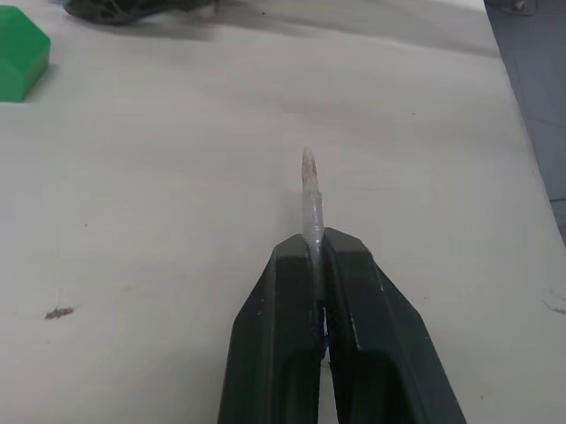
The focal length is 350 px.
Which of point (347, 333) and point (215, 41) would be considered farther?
point (215, 41)

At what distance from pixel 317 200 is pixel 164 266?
0.168 feet

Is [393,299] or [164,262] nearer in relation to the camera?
[393,299]

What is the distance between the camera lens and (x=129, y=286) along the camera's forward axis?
0.340 feet

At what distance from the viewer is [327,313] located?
0.242ft

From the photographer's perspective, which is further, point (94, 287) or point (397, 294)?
point (94, 287)

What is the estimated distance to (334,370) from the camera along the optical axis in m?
0.07

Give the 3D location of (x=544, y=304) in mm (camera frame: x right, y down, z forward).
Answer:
(86, 31, 114)

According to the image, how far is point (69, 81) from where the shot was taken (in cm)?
15.8

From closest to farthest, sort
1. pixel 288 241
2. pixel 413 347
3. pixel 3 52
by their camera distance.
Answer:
1. pixel 413 347
2. pixel 288 241
3. pixel 3 52

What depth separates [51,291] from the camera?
0.10 metres

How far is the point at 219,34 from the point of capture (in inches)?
7.49

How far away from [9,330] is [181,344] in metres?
0.05

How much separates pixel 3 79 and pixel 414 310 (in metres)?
0.17

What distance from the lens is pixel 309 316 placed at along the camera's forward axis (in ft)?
0.20

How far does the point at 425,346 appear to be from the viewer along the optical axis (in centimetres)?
6.1

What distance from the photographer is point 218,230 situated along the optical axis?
4.60 inches

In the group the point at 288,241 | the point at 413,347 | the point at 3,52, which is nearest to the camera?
the point at 413,347

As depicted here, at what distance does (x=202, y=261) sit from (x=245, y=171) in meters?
0.04

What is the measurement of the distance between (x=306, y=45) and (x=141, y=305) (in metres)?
0.16

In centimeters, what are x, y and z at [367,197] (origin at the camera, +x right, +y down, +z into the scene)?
(3.1, -0.5, 13.1)

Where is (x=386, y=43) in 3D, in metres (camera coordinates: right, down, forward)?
(0.061, -0.099, 0.204)

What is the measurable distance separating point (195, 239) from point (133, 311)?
2.8cm
